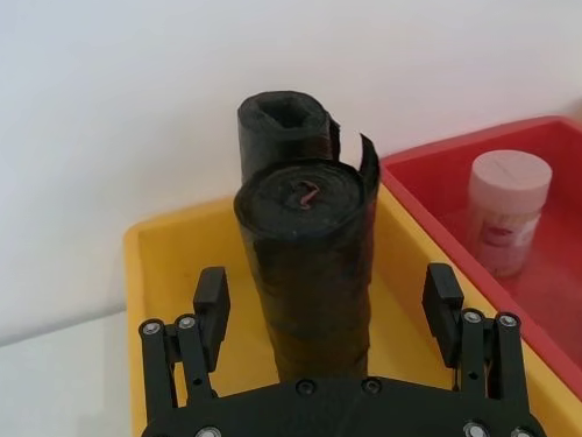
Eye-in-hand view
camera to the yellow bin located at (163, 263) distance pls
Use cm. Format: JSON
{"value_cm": 32.2}
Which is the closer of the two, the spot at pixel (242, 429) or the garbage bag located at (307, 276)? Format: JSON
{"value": "spot at pixel (242, 429)"}
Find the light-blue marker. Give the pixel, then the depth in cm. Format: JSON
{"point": null, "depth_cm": null}
